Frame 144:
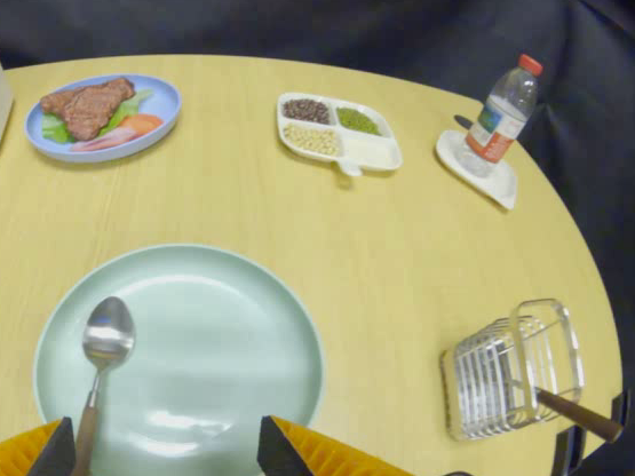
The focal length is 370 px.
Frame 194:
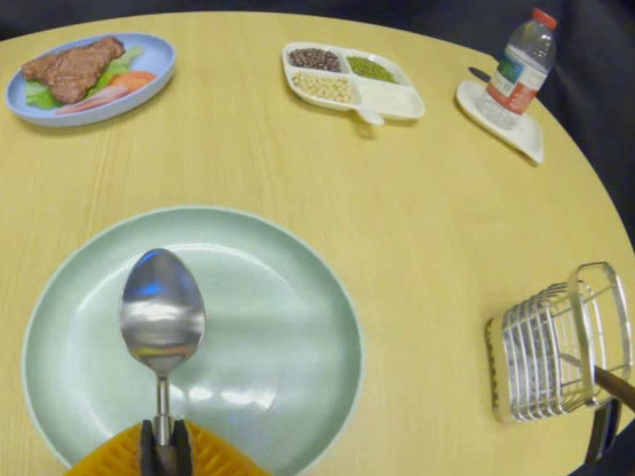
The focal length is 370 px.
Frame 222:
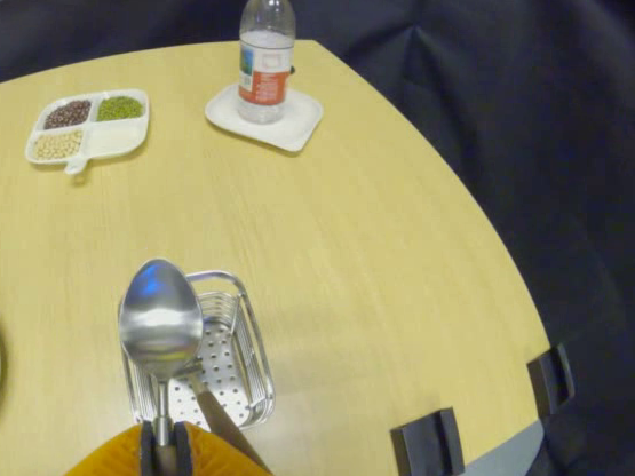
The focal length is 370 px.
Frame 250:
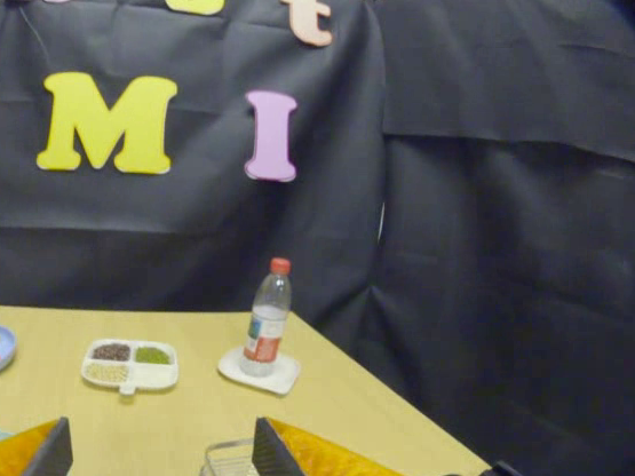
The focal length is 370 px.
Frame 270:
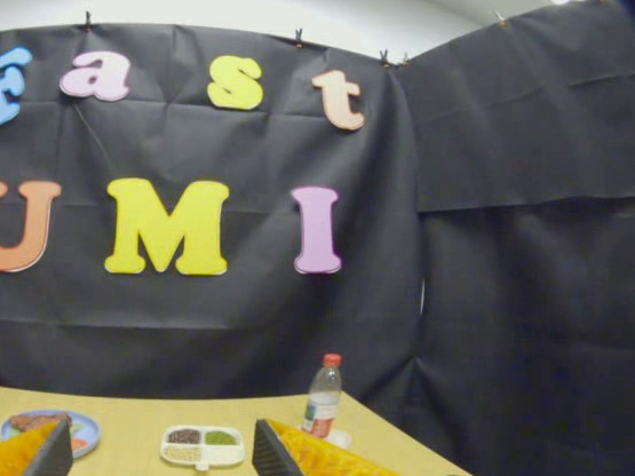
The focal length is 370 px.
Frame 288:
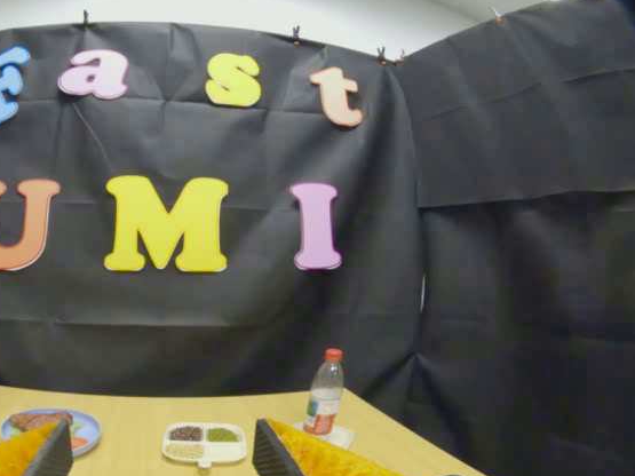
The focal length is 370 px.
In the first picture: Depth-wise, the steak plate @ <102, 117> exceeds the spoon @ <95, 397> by 7 inches.
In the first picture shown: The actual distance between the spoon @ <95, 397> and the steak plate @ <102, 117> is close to 14 inches.
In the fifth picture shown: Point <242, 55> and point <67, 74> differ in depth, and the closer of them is point <67, 74>.
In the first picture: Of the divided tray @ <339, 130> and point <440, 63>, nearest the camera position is the divided tray @ <339, 130>.
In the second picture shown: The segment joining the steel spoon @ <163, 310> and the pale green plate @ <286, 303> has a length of 4 inches.
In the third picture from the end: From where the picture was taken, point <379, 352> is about 44 inches away.
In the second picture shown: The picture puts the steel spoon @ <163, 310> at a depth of 6 inches.
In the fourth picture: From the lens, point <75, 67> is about 27 inches away.
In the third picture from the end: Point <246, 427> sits 17 inches from the camera.
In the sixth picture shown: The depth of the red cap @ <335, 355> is 26 inches.
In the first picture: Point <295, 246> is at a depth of 14 inches.
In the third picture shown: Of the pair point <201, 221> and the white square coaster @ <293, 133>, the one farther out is the white square coaster @ <293, 133>.
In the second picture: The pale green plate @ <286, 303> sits 9 inches from the camera.
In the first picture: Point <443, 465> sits 10 inches from the camera.
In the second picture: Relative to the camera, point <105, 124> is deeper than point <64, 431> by 6 inches.
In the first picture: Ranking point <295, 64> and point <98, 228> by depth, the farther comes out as point <295, 64>.
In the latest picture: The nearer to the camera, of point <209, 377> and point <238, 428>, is point <238, 428>.
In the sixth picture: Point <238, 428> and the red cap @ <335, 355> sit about 11 inches from each other.
